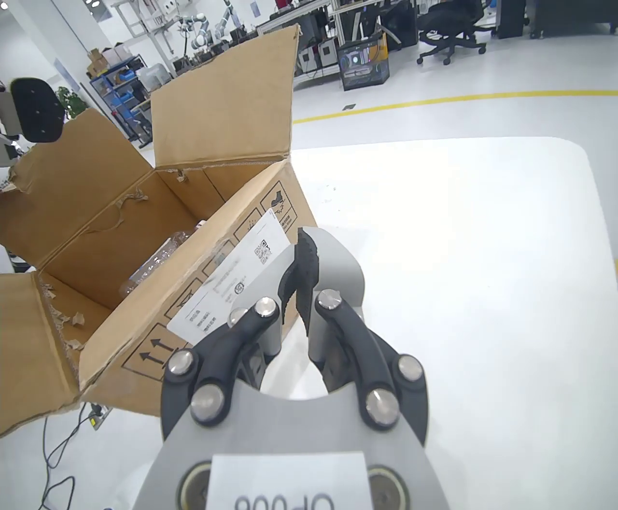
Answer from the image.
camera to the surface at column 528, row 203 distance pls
27.2 cm

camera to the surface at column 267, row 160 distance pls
22.6 cm

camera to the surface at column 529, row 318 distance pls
20.1 cm

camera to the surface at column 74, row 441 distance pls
94.7 cm

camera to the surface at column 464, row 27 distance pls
205.4 cm

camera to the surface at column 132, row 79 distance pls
433.4 cm

